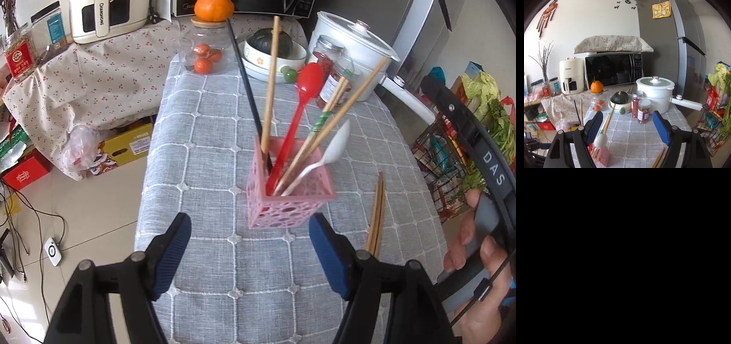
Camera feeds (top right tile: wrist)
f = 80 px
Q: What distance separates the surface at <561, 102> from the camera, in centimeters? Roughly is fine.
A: 49 cm
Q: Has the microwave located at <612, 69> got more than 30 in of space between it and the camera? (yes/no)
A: No
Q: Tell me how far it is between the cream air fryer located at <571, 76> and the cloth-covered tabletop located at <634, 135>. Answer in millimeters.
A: 585 mm
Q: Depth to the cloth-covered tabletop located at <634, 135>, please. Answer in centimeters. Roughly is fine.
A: 31 cm
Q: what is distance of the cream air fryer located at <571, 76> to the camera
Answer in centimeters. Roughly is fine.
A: 49 cm
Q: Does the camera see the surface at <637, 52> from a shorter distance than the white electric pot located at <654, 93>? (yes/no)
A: No
